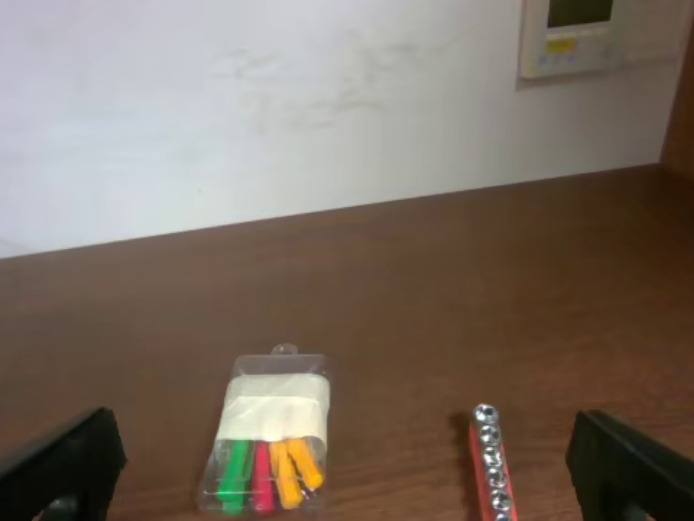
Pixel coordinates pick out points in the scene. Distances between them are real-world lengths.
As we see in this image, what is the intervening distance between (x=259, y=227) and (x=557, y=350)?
384 millimetres

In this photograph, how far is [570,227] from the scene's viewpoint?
0.540 m

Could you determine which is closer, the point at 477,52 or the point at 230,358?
the point at 230,358

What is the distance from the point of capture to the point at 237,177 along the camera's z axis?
59.3 cm

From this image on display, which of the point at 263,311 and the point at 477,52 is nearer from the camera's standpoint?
the point at 263,311

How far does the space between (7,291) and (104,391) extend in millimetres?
253

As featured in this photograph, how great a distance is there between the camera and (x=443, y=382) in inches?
13.64

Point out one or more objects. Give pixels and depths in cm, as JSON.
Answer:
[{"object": "packet", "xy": [268, 433], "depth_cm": 27.7}, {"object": "table", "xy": [461, 261], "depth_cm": 49.4}]

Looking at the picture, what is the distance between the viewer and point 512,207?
599mm

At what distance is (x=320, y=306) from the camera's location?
1.452 ft

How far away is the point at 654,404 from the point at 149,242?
21.67 inches

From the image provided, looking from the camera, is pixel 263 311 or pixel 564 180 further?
pixel 564 180

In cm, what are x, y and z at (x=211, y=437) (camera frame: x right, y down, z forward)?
(-9.2, 12.1, 31.9)

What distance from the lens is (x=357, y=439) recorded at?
308mm

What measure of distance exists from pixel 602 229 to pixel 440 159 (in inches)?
8.45

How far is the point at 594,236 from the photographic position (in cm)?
51.8

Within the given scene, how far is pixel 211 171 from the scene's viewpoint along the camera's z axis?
23.02 inches

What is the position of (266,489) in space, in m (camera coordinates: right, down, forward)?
(-0.045, 0.127, 0.259)
